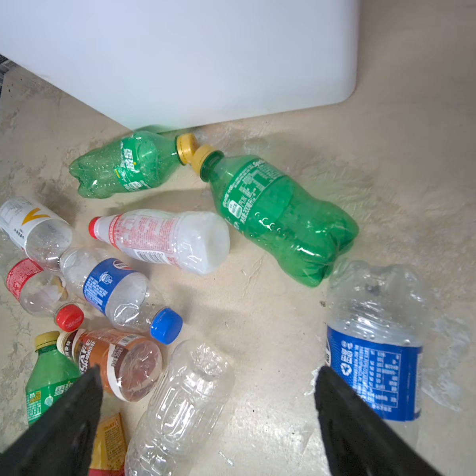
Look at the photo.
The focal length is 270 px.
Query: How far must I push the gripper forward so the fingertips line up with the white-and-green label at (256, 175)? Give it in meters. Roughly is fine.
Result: 0.15
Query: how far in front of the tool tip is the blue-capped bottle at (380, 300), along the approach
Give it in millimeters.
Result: 68
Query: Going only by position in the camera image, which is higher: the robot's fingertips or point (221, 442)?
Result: The robot's fingertips.
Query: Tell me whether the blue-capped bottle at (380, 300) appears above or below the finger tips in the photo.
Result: Above.
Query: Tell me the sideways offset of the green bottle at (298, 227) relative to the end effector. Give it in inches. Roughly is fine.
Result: 3 right
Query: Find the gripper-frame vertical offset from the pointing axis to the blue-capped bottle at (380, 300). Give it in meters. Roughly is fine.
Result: 0.02 down
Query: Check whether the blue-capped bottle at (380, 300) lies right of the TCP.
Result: Yes.
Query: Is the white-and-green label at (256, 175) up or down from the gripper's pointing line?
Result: up
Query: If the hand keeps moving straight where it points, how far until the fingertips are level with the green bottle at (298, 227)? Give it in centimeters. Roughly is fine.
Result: 11
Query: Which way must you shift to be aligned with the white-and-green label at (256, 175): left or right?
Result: right
